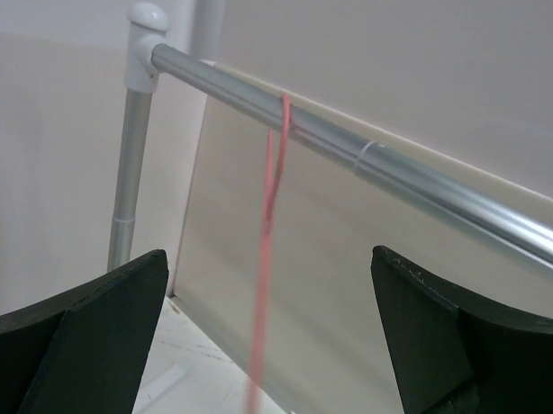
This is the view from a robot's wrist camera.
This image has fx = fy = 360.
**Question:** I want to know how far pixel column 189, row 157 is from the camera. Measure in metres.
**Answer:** 0.730 m

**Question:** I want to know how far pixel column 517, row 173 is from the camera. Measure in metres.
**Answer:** 0.416 m

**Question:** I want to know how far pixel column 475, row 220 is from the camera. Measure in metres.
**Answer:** 0.148 m

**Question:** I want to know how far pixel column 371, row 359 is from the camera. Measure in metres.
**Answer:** 0.577 m

